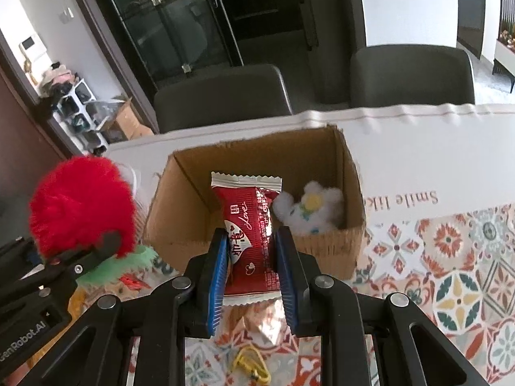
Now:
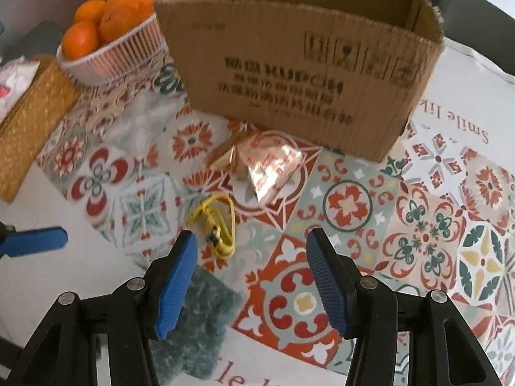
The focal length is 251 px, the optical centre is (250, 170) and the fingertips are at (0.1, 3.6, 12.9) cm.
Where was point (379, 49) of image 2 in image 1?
[319, 246]
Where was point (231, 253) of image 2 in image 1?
[269, 380]
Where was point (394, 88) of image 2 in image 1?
[339, 255]
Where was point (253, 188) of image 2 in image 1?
[267, 338]
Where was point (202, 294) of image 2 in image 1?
out of view
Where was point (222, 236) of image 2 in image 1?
[259, 373]
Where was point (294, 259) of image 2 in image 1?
[312, 367]
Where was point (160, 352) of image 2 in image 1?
out of view
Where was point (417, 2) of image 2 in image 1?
[340, 147]
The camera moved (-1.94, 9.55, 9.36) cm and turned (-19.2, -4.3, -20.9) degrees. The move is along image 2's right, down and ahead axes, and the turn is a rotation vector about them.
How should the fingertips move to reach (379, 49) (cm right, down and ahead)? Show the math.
Same point in image 1: (319, 246)
Lens distortion: too large to triangulate
Estimated depth: about 13.4 cm
Right of the camera: about 8.4 cm
Down from the camera: about -7.8 cm
From the fingertips = (right, down, depth) - fingertips = (8.4, -7.8, 13.4) - (0.1, 3.6, 12.9) = (8.3, -11.4, 0.5) cm
If I closed now, would that point be between the fingertips? no
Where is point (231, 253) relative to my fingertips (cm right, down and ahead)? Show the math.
Same point in image 1: (269, 380)
Lens distortion: too large to triangulate
Estimated depth: about 21.5 cm
Right of the camera: about -1.8 cm
Down from the camera: about 7.4 cm
From the fingertips = (right, down, depth) - fingertips = (-1.8, 7.4, 21.5) - (0.1, 3.6, 12.9) = (-1.9, 3.8, 8.6) cm
If I closed now, would that point be between the fingertips? no
